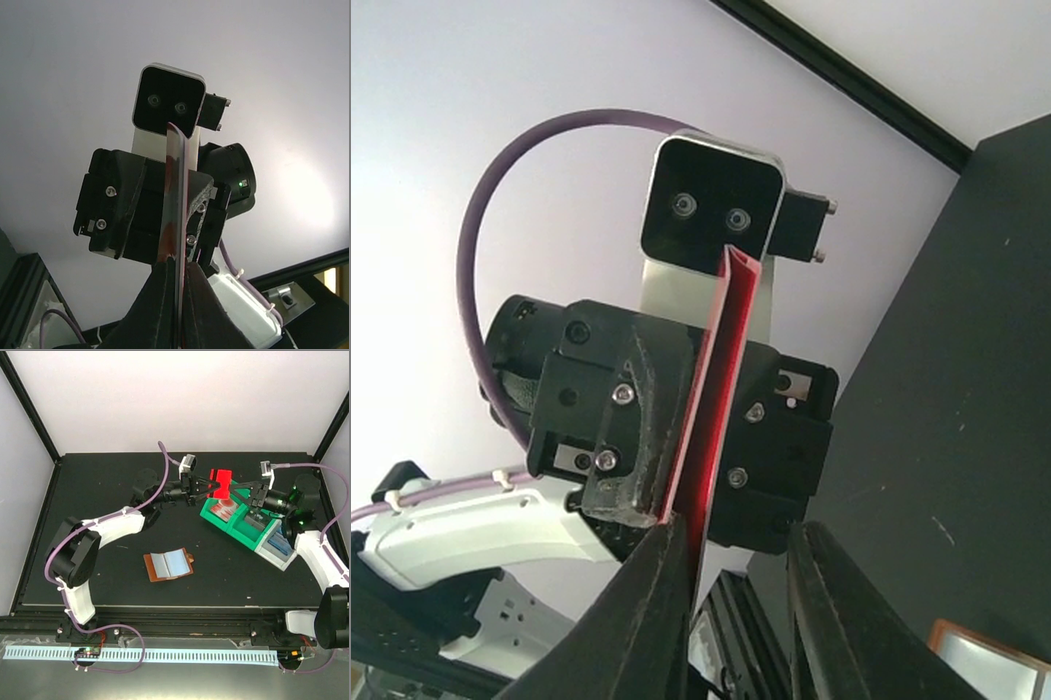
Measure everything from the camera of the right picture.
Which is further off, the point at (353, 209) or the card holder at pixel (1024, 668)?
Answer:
the point at (353, 209)
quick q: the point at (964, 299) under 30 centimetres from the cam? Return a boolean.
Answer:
false
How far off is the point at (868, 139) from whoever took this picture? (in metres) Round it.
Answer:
0.84 metres
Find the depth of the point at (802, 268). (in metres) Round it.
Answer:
0.85 metres
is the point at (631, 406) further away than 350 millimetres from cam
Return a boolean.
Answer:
false
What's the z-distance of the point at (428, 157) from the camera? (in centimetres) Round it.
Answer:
76 centimetres
